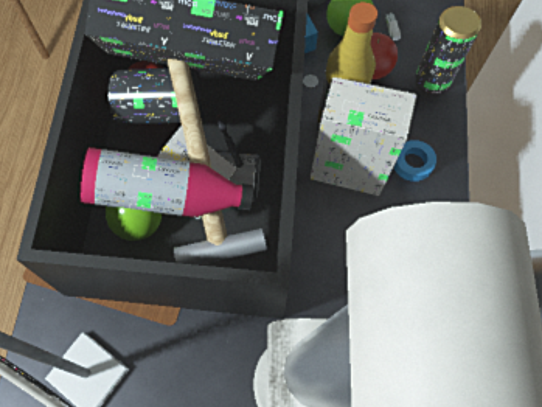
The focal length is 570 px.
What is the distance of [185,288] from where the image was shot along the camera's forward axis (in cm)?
64.7

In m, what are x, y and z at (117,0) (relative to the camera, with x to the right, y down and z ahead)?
(-0.165, -0.219, 0.595)

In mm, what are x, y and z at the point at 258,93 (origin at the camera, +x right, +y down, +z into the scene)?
(-20, -170, 883)

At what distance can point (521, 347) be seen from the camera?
276 millimetres

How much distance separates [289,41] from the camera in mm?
831

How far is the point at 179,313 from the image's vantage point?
753 millimetres

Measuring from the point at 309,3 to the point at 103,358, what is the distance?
638 millimetres

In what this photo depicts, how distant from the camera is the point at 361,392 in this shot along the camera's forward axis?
29.3 centimetres

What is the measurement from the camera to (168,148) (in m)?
0.706

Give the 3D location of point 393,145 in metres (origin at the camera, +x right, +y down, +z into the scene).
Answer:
(0.142, -0.069, 0.691)

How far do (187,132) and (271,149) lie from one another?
0.184m

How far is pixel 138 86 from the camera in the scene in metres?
0.729

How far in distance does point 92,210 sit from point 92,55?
22.0 cm

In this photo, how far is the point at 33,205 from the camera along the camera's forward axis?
0.625 m

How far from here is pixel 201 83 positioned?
889mm
